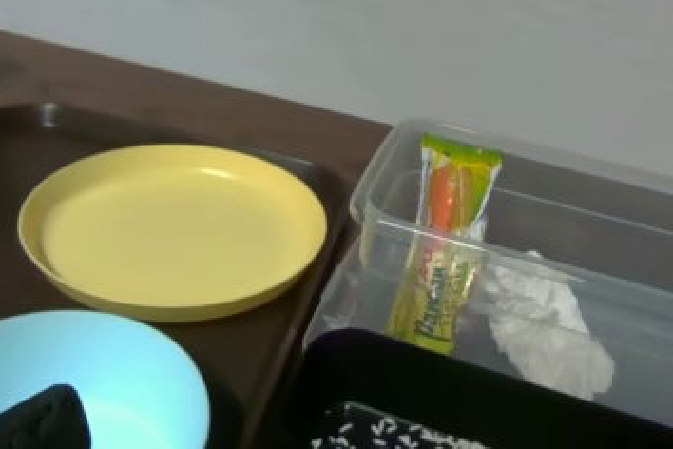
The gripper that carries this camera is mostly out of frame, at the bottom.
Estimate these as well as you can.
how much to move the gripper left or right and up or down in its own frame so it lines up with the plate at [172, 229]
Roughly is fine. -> 5 inches left, then 4 inches down
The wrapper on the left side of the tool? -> no
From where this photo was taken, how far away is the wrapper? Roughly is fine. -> roughly 12 inches
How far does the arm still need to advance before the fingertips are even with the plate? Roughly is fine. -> roughly 11 inches
